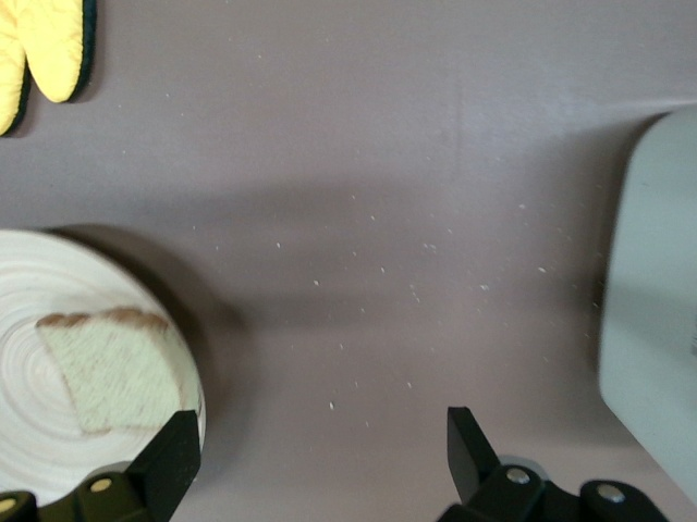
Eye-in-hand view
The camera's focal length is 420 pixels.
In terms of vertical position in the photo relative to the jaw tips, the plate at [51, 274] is further up.
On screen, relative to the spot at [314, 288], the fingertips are lower.
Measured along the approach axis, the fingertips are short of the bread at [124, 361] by 181 mm.
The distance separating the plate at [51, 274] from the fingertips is 308 mm.
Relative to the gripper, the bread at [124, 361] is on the left.
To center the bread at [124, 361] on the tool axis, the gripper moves 175 mm to the left and 43 mm down.
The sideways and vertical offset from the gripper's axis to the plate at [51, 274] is 238 mm to the left and 28 mm up.
